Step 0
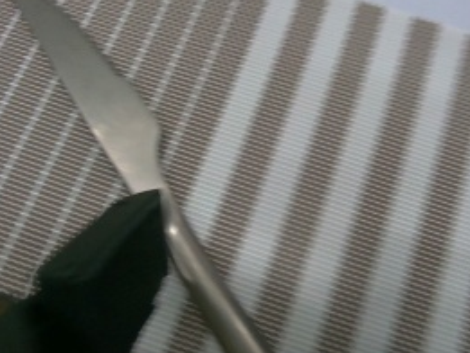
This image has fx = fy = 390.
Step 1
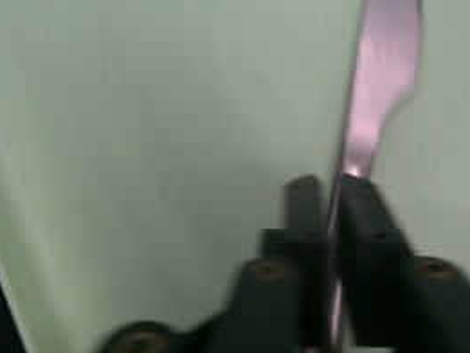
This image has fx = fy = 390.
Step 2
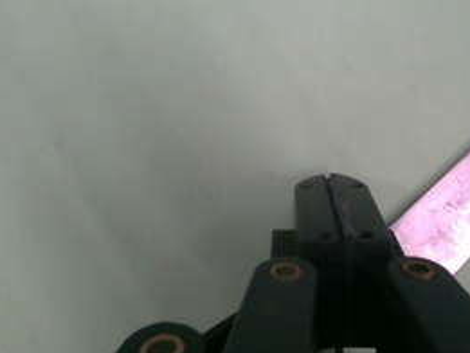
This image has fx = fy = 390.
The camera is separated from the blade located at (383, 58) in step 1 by 13.2 centimetres.
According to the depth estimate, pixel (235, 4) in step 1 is 15.1 centimetres from the camera.
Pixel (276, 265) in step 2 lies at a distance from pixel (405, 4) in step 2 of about 8.4 centimetres.
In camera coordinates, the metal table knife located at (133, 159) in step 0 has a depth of 14.4 centimetres.
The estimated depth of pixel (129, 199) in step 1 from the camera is 15.2 centimetres.
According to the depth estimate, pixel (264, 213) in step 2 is 11.3 centimetres from the camera.
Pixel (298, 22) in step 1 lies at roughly 14.3 centimetres from the camera.
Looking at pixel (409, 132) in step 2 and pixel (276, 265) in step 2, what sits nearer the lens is pixel (276, 265) in step 2.
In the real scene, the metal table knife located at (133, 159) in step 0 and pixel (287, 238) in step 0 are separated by 6.0 centimetres, point to point.
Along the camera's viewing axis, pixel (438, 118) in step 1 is 12.4 centimetres out.
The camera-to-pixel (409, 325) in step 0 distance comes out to 12.1 centimetres.
